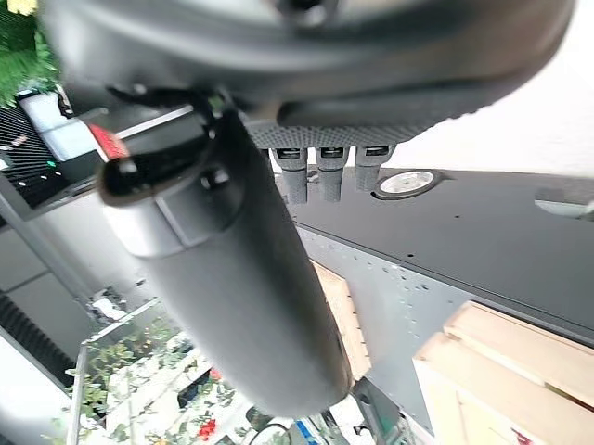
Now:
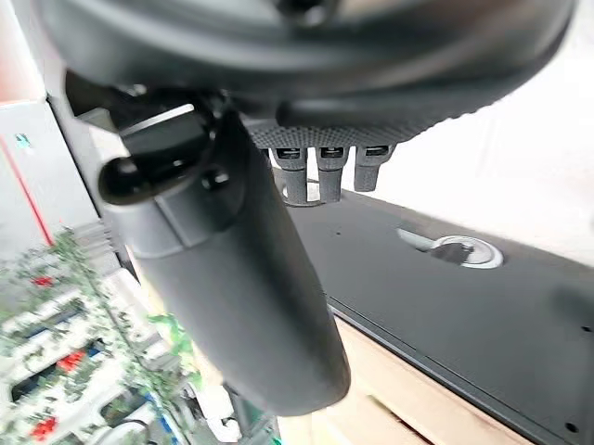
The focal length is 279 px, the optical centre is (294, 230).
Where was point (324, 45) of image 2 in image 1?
on the gripper
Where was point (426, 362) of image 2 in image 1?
out of view
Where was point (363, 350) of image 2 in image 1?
[520, 338]
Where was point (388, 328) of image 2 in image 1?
[548, 311]
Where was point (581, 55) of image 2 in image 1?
out of view
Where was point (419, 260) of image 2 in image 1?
[573, 228]
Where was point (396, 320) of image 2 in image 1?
[558, 300]
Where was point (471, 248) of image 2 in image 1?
out of view
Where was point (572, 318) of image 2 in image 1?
out of view
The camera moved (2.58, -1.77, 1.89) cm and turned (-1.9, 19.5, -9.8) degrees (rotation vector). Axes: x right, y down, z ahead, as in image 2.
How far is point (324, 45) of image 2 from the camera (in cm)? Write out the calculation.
Same point in image 1: it moves with the camera, so can't triangulate
Depth ≈ 4.5 cm
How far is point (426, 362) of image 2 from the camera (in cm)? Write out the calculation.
Same point in image 1: out of view, so can't triangulate
Depth ≈ 40.6 cm
